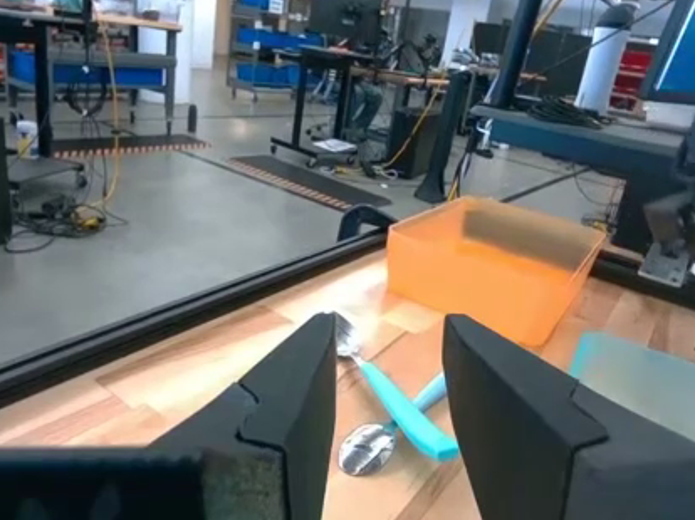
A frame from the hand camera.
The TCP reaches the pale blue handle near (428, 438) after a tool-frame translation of 1.7 in to the right, 7.0 in down and 7.2 in forward.
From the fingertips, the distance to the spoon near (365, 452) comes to 10.3 in.
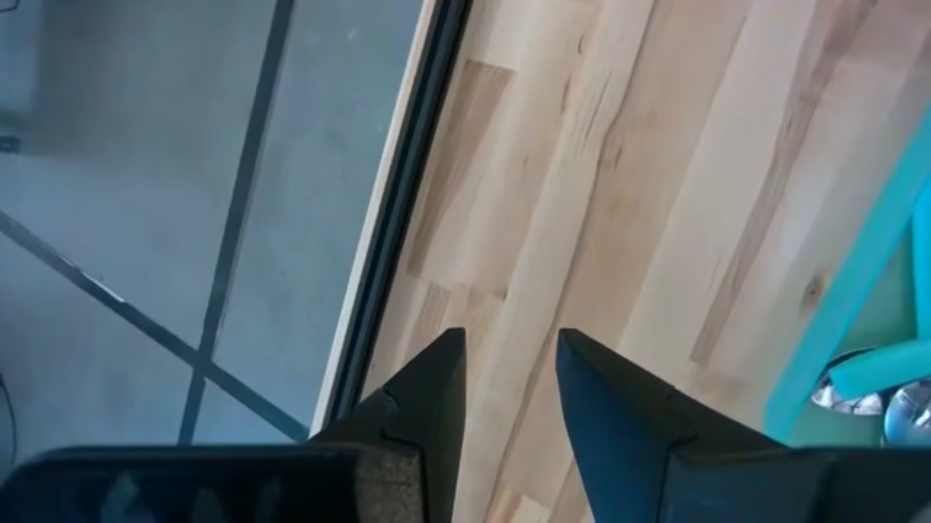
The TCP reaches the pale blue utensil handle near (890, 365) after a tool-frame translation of 8.6 in to the right, 3.2 in down and 4.9 in forward.
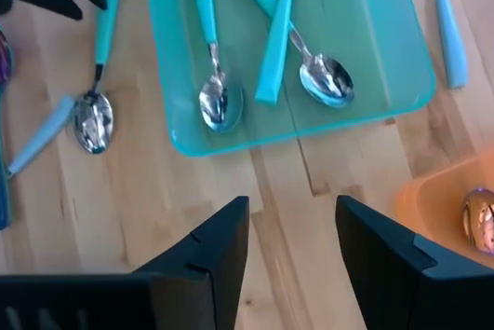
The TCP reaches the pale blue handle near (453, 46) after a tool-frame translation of 5.8 in to the right, 2.3 in up and 7.3 in forward.
